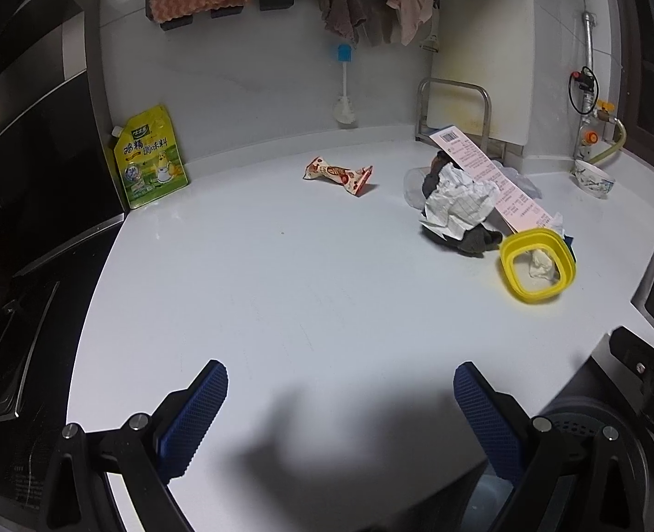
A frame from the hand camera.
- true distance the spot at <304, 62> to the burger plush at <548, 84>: no burger plush in view
- depth of the red snack wrapper: 39.6 centimeters
- white counter (x, y): <294, 275>
- yellow seasoning pouch pixel: <149, 159>
- farther object (the spot at <183, 64> | the spot at <149, 387>): the spot at <183, 64>
- the spot at <353, 450> depth value: 13.5 centimeters
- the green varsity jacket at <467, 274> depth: can't see any green varsity jacket
